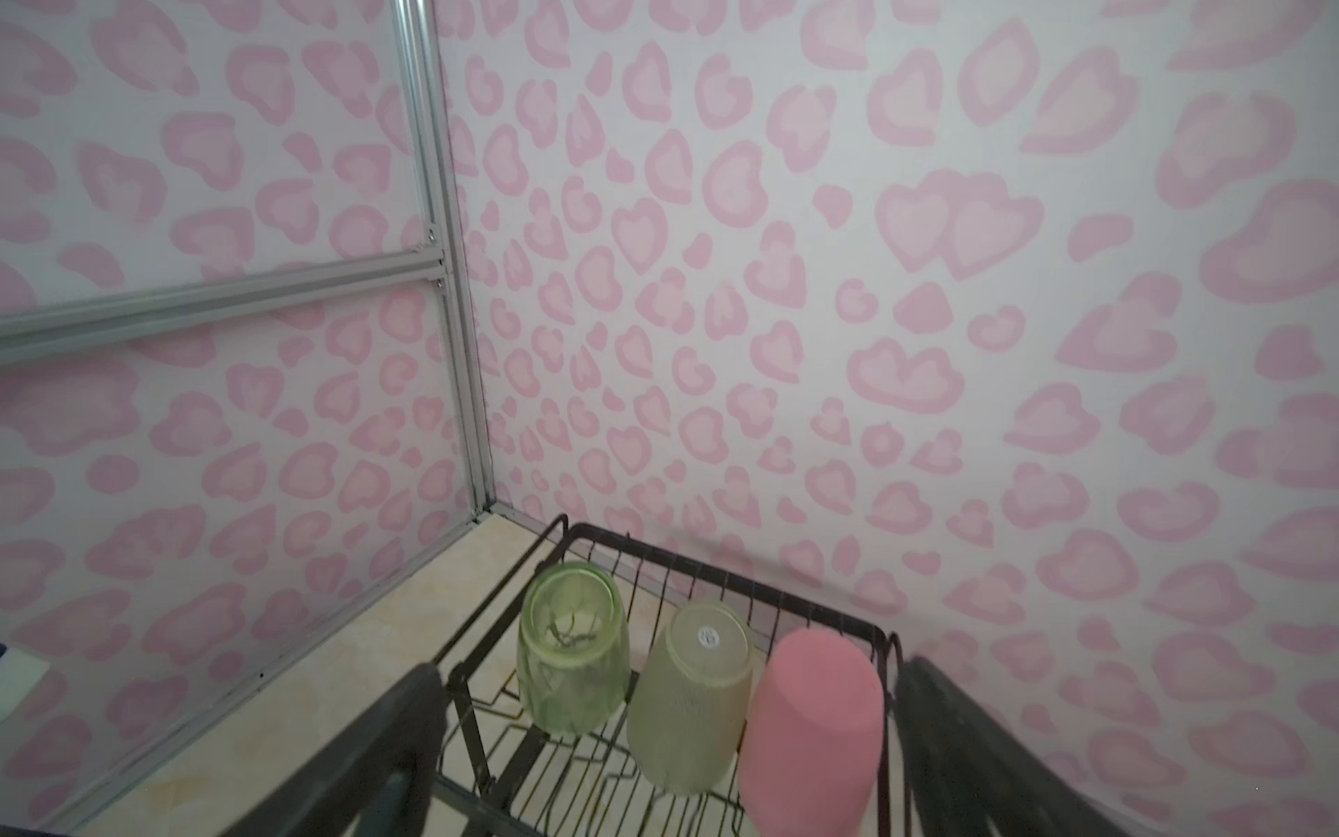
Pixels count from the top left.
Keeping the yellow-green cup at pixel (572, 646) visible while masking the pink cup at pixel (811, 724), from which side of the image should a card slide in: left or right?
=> right
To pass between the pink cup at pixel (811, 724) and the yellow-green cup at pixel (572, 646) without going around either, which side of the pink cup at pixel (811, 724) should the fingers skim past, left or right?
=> left
